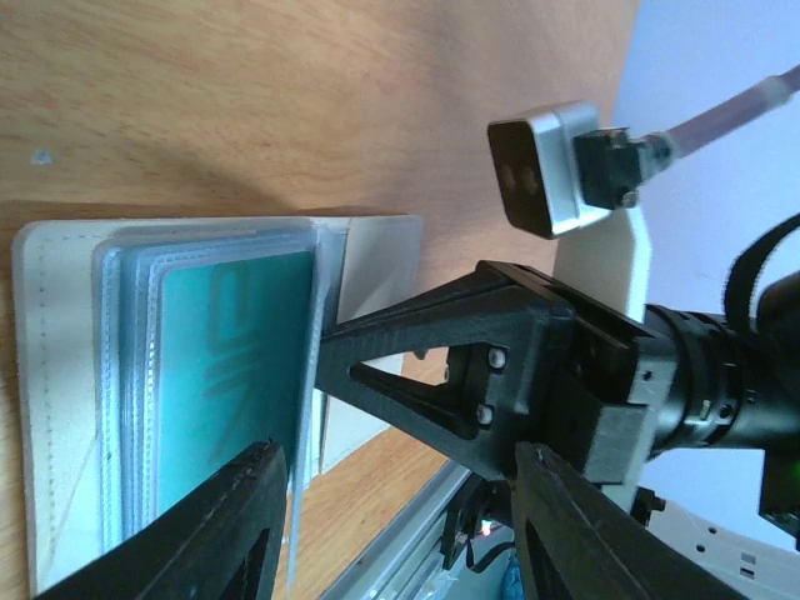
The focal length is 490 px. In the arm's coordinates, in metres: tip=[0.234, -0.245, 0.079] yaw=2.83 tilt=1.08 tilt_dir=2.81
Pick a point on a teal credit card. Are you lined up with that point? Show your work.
Teal credit card: pixel (234, 328)
Spot straight below the gripper: (192, 380)
Offset right in the image ≈ 0.014 m
Offset up in the image ≈ 0.008 m
Image right, in the arm's axes = (cos(yaw), sin(yaw)) = (cos(2.83), sin(2.83)) = (-0.952, 0.307)
Image up, in the arm's axes = (-sin(yaw), cos(yaw)) = (-0.307, -0.952)
Move = offset right · image right + offset up · image up = 0.014 · (-0.952, 0.307) + 0.008 · (-0.307, -0.952) = (-0.016, -0.003) m
Goal = tip + move = (0.234, -0.245) + (-0.016, -0.003) = (0.218, -0.248) m
Distance to move = √((-0.016)² + (-0.003)²) = 0.016 m
Lined up (within 0.02 m)? 0.016 < 0.02, so yes
